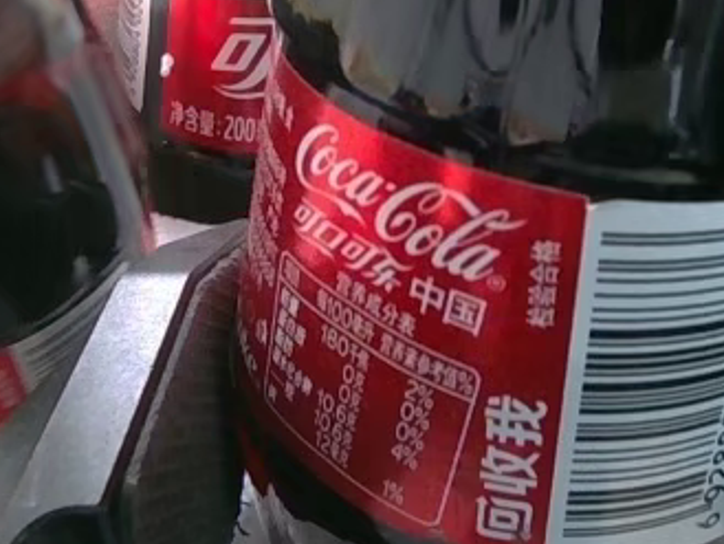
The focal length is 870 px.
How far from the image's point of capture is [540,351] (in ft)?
0.189

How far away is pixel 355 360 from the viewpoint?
64 mm

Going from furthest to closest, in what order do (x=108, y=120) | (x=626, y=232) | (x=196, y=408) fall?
(x=108, y=120) → (x=196, y=408) → (x=626, y=232)

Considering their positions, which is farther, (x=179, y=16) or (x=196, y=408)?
(x=179, y=16)

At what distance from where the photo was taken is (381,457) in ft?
0.213

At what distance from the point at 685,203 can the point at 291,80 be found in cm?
3.0

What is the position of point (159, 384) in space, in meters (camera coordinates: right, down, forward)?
(-0.016, 0.009, 0.070)

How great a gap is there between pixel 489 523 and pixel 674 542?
0.048 feet

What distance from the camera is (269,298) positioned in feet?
0.232

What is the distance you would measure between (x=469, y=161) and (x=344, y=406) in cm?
2.1

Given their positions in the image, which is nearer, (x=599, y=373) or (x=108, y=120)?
(x=599, y=373)

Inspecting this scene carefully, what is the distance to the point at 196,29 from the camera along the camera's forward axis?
0.140 metres

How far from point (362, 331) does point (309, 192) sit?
0.011 metres

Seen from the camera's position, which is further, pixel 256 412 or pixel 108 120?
pixel 108 120

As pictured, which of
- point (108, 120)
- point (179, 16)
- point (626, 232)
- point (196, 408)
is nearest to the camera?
point (626, 232)

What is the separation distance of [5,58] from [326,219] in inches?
1.62

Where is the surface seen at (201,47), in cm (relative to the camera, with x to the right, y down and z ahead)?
(-2.6, -3.7, 14.2)

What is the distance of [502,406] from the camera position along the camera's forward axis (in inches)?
2.35

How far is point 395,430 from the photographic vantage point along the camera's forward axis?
0.064m

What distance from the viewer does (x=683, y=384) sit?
0.195 ft

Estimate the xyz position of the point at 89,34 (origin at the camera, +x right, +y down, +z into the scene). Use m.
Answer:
(-0.030, -0.026, 0.096)

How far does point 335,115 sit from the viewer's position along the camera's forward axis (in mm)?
61
